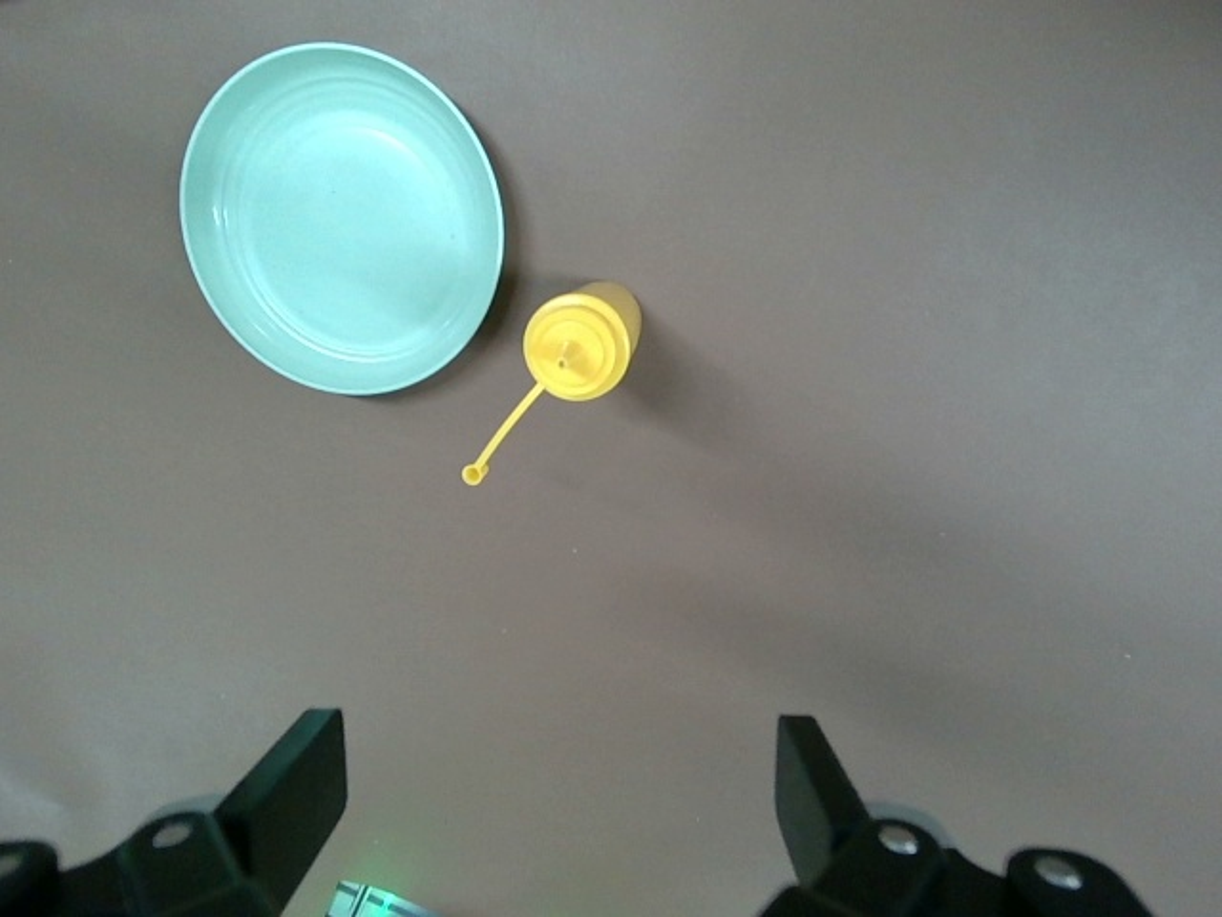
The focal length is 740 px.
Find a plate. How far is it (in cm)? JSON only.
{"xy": [340, 199], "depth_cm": 44.9}
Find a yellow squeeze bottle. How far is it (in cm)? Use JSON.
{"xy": [579, 342], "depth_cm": 32.2}
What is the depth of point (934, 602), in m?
0.49
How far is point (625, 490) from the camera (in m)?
0.49
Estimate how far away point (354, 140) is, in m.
0.44
